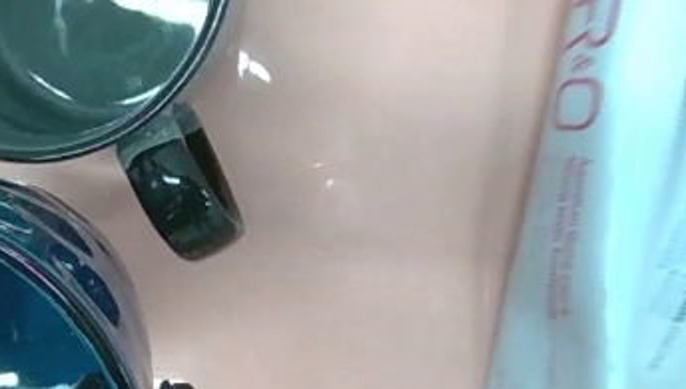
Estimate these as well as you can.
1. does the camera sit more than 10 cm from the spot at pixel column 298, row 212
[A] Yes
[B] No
A
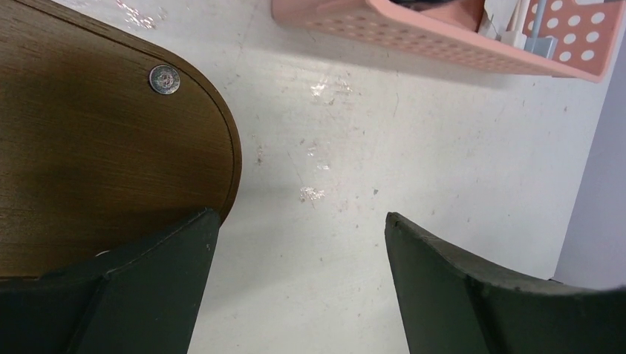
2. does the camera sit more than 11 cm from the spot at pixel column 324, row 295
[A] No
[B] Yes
B
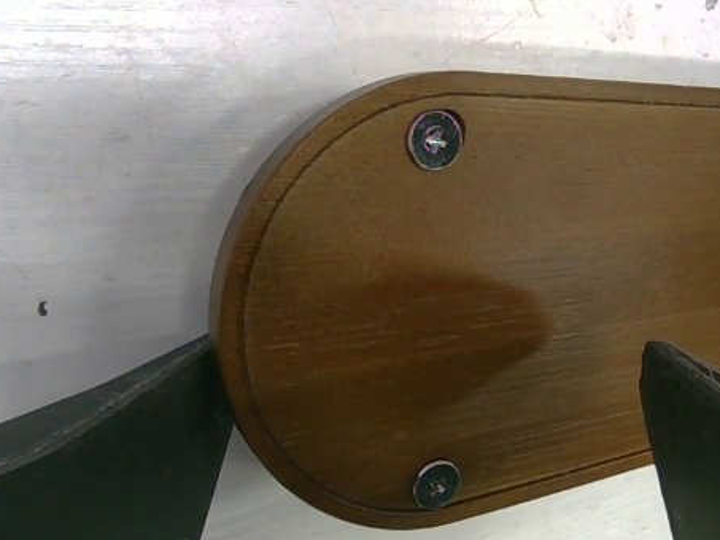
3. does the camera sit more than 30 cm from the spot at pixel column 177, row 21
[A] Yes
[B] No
B
